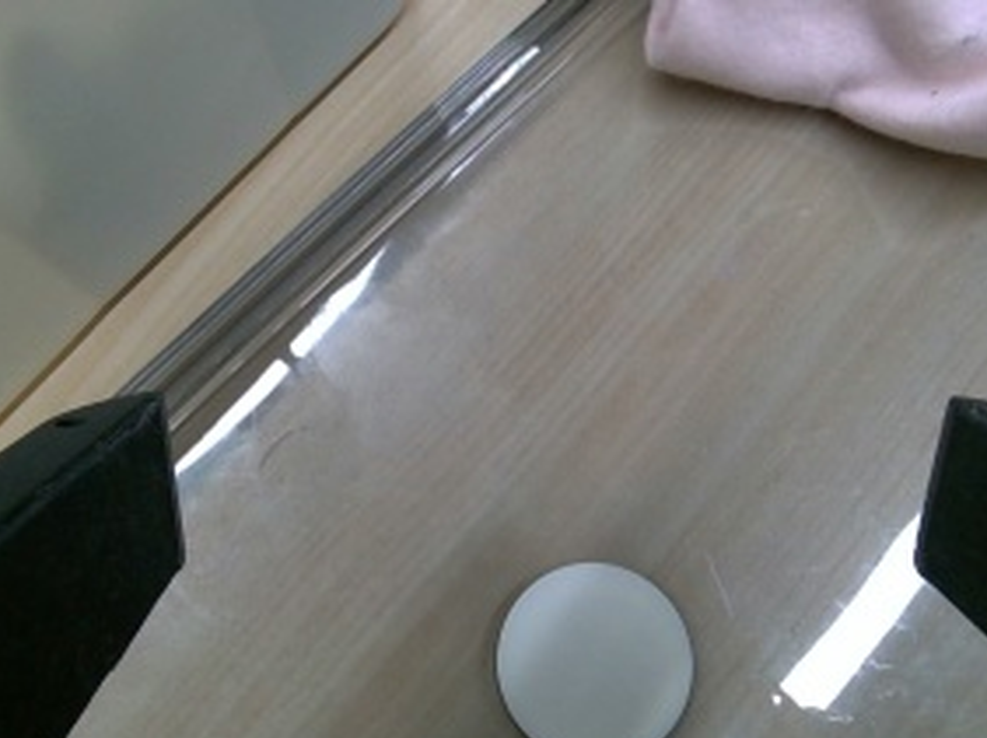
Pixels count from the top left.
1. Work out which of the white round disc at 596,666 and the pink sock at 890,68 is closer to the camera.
It's the white round disc.
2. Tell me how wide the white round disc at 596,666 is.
Maybe 3.6 cm.
